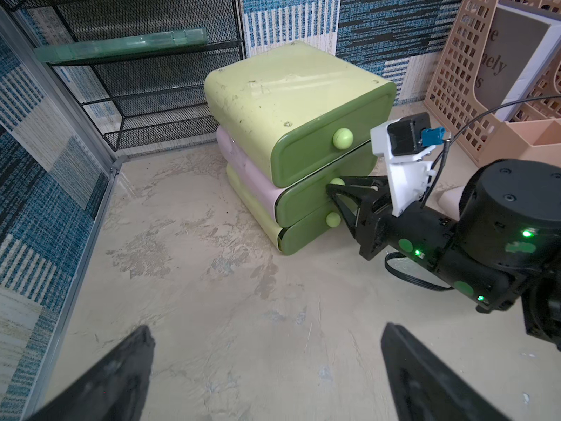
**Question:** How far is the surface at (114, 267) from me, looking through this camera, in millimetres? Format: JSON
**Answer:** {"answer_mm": 420}

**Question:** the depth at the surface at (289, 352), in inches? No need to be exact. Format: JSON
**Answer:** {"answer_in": 13}

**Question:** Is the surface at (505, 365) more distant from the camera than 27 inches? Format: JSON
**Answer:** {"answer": false}

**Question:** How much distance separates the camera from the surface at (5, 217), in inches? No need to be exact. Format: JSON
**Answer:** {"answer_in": 14}

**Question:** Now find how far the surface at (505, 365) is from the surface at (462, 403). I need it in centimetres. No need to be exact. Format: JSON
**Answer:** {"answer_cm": 35}

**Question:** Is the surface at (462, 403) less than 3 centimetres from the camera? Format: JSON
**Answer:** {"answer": false}

